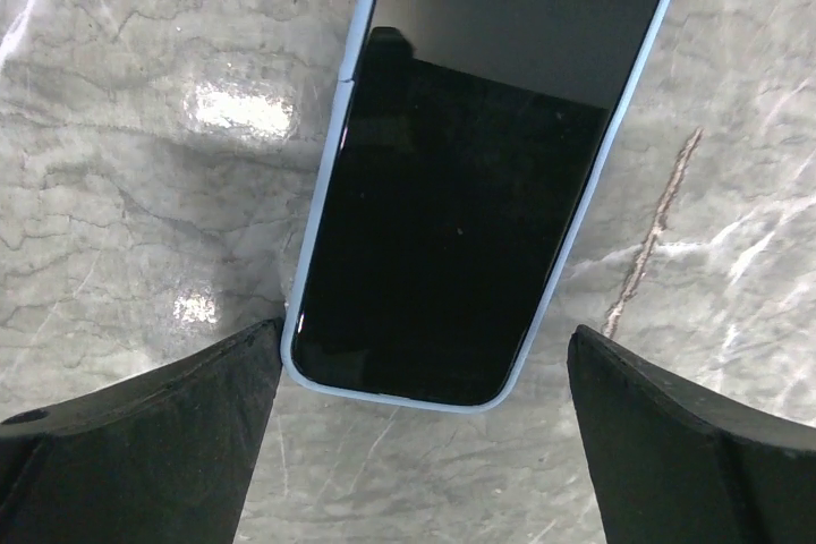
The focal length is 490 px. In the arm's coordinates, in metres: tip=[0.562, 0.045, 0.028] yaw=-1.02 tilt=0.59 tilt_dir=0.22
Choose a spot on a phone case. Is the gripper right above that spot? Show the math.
Phone case: pixel (567, 240)
Where the gripper would land: (423, 330)
Gap right in the image ≈ 0.045 m
Gap up in the image ≈ 0.027 m
Image right, in the arm's axes = (cos(yaw), sin(yaw)) = (cos(-1.02), sin(-1.02)) = (0.523, -0.852)
Image up, in the arm's axes = (-sin(yaw), cos(yaw)) = (0.852, 0.523)
Move = gap right × image right + gap up × image up = 0.045 × (0.523, -0.852) + 0.027 × (0.852, 0.523) = (0.047, -0.024) m
Goal = tip + move = (0.562, 0.045) + (0.047, -0.024) = (0.609, 0.021) m
Distance to move = √(0.047² + (-0.024)²) = 0.053 m
Lined up (within 0.02 m)? 0.053 ≥ 0.02, so no
